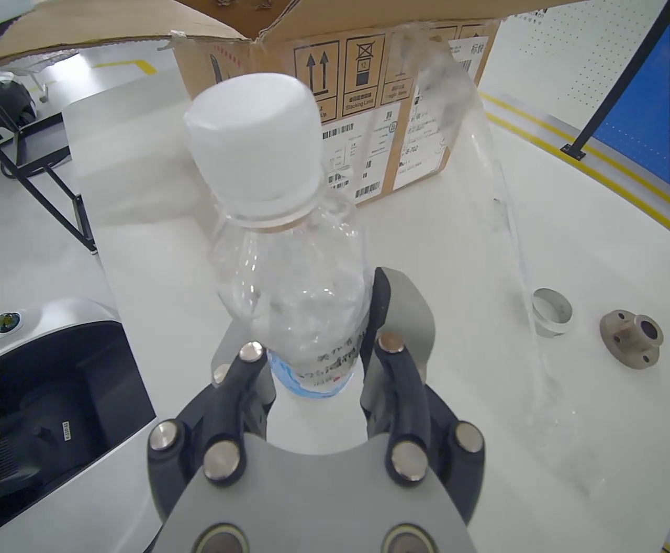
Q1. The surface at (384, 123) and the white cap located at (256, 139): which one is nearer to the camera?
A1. Looking at the surface at (384, 123) and the white cap located at (256, 139), what sits nearer the lens is the white cap located at (256, 139).

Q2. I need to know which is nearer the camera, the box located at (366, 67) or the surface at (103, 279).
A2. Between the surface at (103, 279) and the box located at (366, 67), the nearer to the camera turns out to be the box located at (366, 67).

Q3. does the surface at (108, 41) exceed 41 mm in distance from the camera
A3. yep

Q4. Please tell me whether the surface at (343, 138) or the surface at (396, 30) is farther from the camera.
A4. Seen from the camera, of the surface at (343, 138) and the surface at (396, 30) the further one is the surface at (343, 138).

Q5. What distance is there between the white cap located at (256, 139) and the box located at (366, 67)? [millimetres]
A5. The distance separating the white cap located at (256, 139) and the box located at (366, 67) is roughly 163 mm.

